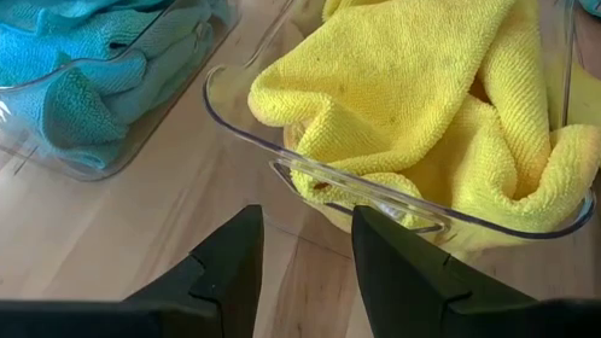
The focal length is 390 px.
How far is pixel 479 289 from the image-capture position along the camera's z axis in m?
0.064

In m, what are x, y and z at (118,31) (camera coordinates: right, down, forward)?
(-0.109, -0.082, 0.225)

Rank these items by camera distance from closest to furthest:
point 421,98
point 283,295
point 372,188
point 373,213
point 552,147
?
point 373,213
point 372,188
point 552,147
point 421,98
point 283,295

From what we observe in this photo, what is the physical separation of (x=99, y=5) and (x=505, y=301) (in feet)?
0.835

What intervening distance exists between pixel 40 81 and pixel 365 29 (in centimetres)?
16.9

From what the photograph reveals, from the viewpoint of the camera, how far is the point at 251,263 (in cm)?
8.0

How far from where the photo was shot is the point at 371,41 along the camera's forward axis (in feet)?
0.704

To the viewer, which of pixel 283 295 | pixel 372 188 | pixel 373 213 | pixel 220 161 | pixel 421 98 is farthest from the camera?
pixel 220 161

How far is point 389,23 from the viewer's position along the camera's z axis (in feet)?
0.710

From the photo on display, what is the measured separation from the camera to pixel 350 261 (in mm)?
240

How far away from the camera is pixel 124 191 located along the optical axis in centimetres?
26.2

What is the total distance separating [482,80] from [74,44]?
22.6cm

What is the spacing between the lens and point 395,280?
7.8 centimetres

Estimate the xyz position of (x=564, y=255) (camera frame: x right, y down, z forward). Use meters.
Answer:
(0.159, 0.052, 0.245)

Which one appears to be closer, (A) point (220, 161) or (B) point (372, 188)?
(B) point (372, 188)

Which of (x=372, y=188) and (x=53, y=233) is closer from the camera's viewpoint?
(x=372, y=188)

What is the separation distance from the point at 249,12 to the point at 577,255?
32.4cm

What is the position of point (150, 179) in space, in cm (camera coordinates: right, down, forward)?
(-10.5, 0.7, 26.8)

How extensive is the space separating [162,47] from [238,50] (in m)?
0.089

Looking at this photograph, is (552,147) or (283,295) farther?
(283,295)

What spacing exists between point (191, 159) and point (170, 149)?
1.9 centimetres

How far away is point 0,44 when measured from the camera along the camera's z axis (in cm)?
23.0

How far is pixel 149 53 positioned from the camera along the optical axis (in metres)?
0.254
